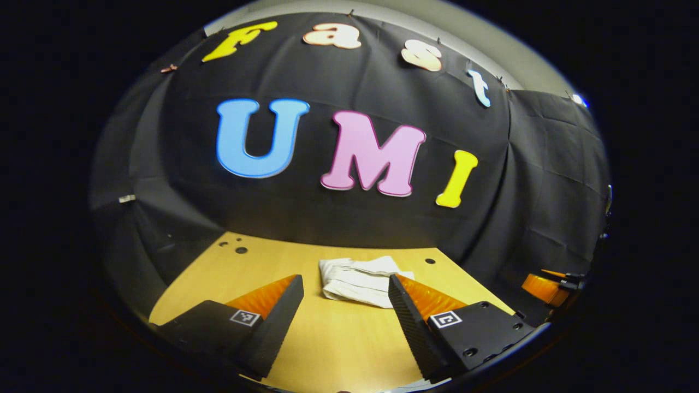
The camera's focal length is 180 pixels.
For this photo, is the point at (453,95) or the point at (472,157) closer to the camera? Use a full sentence.
Comparing how far the point at (453,95) and the point at (472,157) are from the camera, the nearer is the point at (453,95).
What's the camera's distance to the point at (398,144)? Measure in centimeters. Use a full sentence.
From the viewpoint of this photo, the point at (398,144) is 57.7 cm away.
In this picture, how far from the camera is the point at (444,153)? Measure in centimeters. Use a full sentence.
In camera coordinates, the point at (444,153) has a depth of 61.6 cm.
How far off is the point at (316,147) from whoever took this picture? Measure in centimeters. Use a full sentence.
Looking through the camera, the point at (316,147) is about 54.7 cm away.
